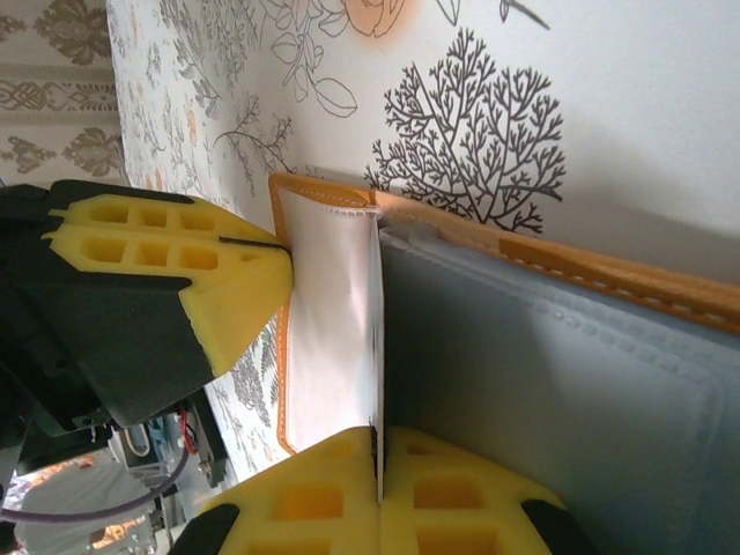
greater camera distance (the grey panel at column 555, row 382, the thin white sheet at column 330, row 335):
The thin white sheet.
depth to the surface at column 244, row 45:
153 millimeters.
the surface at column 228, row 71 range from camera:
171 millimeters.
depth to the surface at column 235, row 446:
304 millimeters.
the surface at column 491, row 83 depth estimate:
72 millimeters.
range to the surface at column 296, row 200:
138 millimeters.
